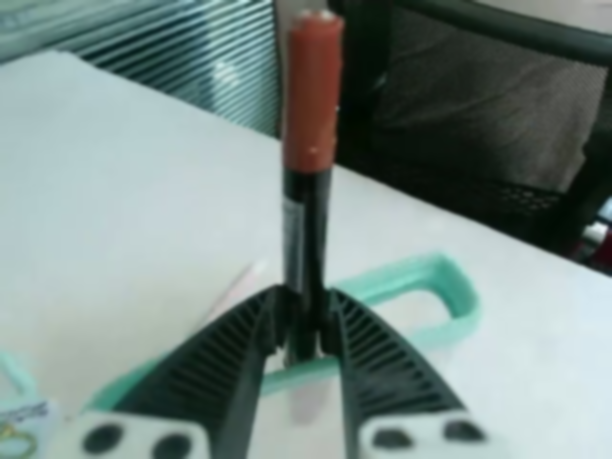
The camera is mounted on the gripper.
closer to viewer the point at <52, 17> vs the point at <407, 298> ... The point at <407, 298>
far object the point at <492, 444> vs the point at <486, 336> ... The point at <486, 336>
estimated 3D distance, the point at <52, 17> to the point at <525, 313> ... 30.9 inches
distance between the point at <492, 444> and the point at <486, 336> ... 12.6 inches
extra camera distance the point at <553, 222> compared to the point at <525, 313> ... 11.6 inches
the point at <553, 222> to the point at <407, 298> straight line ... 16.6 inches
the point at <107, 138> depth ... 19.3 inches
